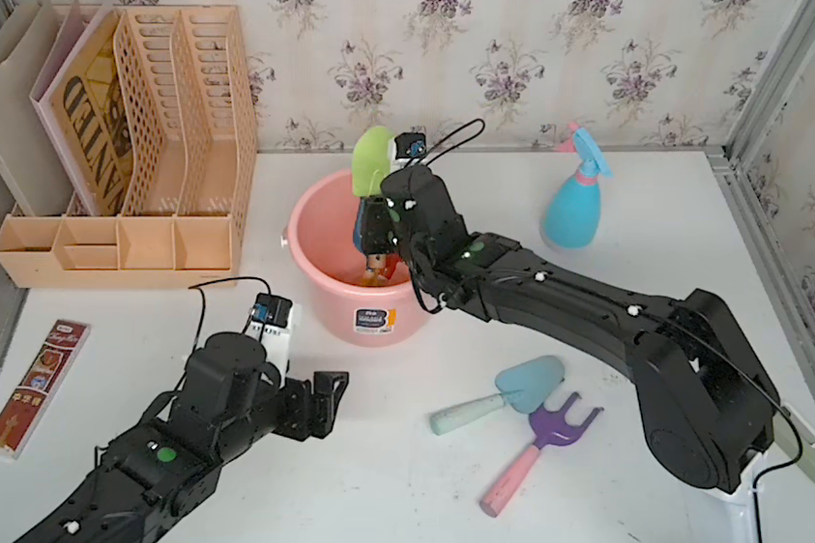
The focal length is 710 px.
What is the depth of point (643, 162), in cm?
125.3
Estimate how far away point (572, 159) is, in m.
1.001
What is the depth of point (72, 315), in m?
1.034
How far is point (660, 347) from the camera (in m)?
0.523
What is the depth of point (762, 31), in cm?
109.4
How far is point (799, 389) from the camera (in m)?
0.958
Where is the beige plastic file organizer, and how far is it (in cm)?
(184, 122), 107.9 cm
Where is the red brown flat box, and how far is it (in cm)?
(53, 357), 95.8 cm
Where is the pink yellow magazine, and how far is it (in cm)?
(80, 96), 94.0 cm
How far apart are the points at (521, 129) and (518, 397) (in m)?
0.506
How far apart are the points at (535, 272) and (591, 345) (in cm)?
8.4
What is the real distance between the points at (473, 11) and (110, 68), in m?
0.542
